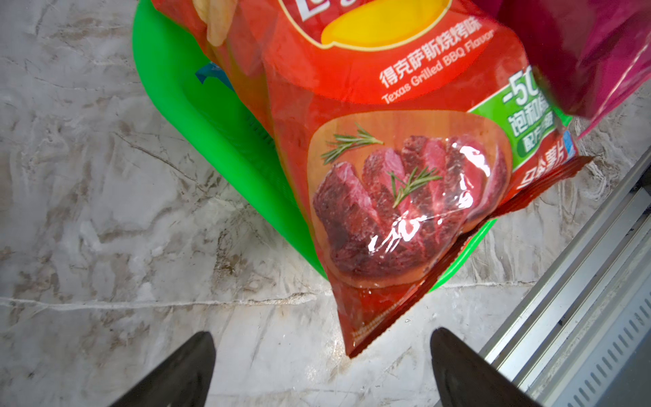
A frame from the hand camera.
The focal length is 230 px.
**Question:** Relative to my gripper, is the green basket located at (x=236, y=157) on the left or the right?
**Answer:** Left.

**Question:** how far in front of the tool tip is the green basket located at (x=236, y=157), along the approach
**Answer:** ~7.8cm.

**Question:** Looking through the gripper camera, what's the vertical distance between the gripper's aim line and the green basket located at (x=236, y=157)?
**Answer:** 5.1cm up.

